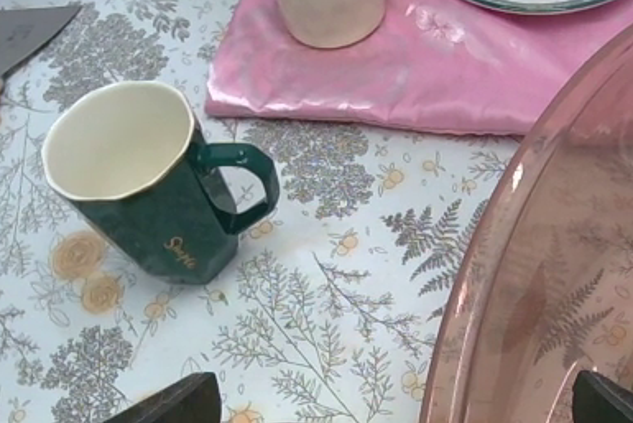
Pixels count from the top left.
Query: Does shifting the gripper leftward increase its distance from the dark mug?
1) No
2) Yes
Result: 1
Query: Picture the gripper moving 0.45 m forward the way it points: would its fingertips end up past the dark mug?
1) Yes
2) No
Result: 1
